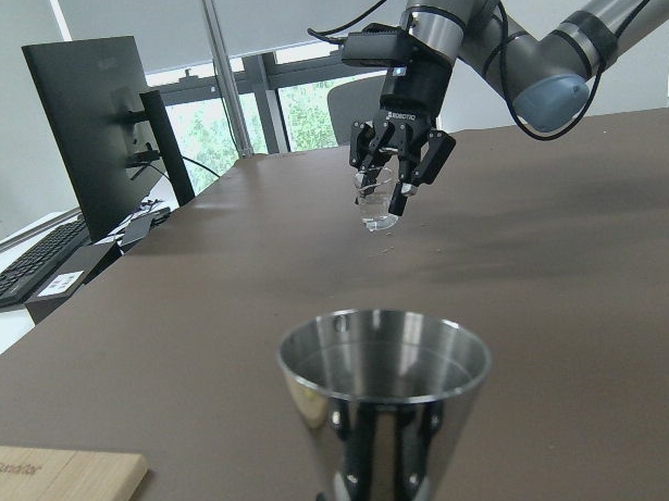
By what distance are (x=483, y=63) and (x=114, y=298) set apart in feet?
1.915

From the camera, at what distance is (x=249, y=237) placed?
2.759 feet

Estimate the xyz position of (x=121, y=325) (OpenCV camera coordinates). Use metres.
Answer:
(-0.272, 0.096, 0.645)

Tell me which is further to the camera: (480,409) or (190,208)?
(190,208)

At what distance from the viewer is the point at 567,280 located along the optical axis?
560 mm

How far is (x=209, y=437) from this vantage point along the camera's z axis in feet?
1.437

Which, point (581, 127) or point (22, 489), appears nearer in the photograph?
point (22, 489)

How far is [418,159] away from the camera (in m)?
0.558

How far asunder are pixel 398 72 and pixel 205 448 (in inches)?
16.73

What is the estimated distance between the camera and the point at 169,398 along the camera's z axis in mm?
495

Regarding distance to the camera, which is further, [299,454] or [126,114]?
[126,114]

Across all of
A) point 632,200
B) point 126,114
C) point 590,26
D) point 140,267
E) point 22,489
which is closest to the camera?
point 22,489

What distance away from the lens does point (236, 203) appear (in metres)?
1.017

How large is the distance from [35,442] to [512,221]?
2.068 feet

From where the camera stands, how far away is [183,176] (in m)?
1.091

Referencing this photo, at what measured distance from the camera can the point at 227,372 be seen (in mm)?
517

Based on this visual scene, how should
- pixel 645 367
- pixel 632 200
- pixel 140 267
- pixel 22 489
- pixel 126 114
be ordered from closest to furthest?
pixel 22 489
pixel 645 367
pixel 632 200
pixel 140 267
pixel 126 114

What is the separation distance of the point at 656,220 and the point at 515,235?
0.176 m

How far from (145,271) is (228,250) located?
0.132 metres

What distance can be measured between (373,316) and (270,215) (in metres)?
0.798

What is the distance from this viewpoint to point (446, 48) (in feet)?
1.772

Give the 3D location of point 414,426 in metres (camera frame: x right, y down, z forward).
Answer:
(0.016, 0.035, 0.099)

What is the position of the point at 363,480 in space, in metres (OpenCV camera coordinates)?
(0.006, 0.051, 0.112)
